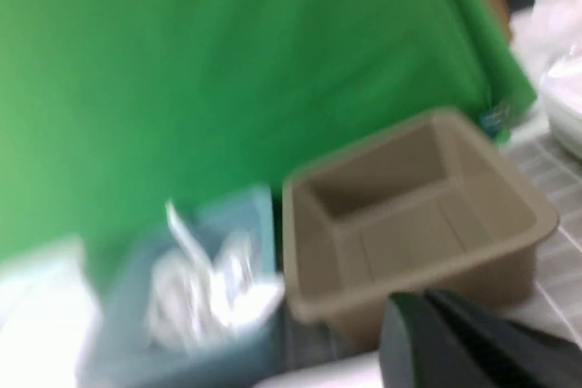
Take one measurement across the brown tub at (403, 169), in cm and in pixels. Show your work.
True span ≈ 22.5 cm
Edges: (284, 264), (537, 189)
Apparent span = √((537 - 284)² + (264 - 189)²) = 264 px
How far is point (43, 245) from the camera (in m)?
0.782
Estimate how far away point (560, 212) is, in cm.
49.7
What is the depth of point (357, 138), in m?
0.656
